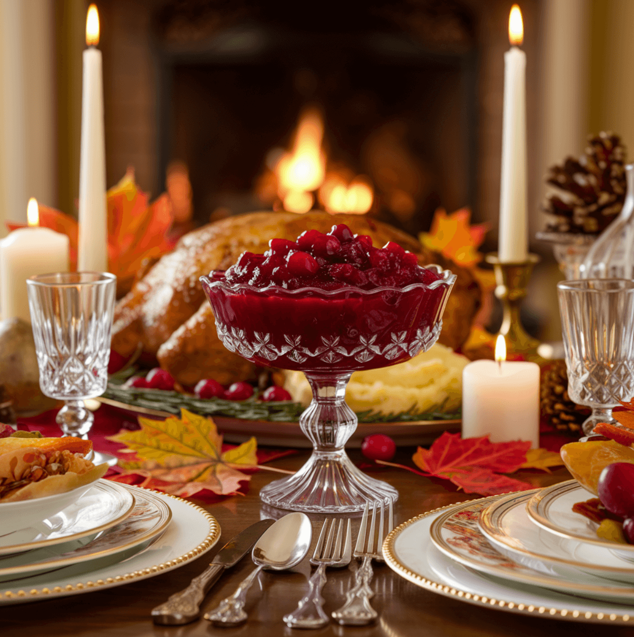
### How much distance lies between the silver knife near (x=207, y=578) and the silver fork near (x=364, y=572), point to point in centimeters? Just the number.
10.1

